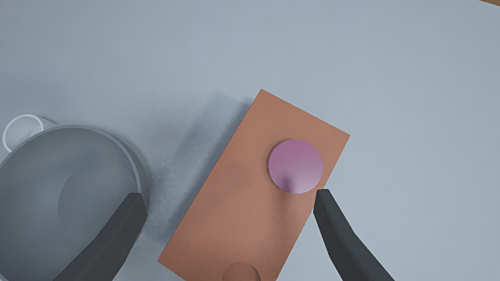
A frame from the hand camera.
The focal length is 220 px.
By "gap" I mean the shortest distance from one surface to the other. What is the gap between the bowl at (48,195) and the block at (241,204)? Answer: Approx. 3 centimetres.
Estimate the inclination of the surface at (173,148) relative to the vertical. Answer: Approx. 90°.
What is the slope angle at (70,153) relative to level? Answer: Approx. 46°.
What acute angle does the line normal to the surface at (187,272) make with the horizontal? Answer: Approx. 90°.
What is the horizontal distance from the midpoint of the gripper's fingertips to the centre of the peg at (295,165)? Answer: Approx. 6 centimetres.
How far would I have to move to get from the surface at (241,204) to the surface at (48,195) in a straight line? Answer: Approx. 23 centimetres.
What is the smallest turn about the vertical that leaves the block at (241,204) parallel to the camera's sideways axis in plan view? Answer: Approx. 60°.
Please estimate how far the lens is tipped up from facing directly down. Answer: Approx. 12°.
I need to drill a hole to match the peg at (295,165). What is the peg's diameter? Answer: Approx. 5 centimetres.
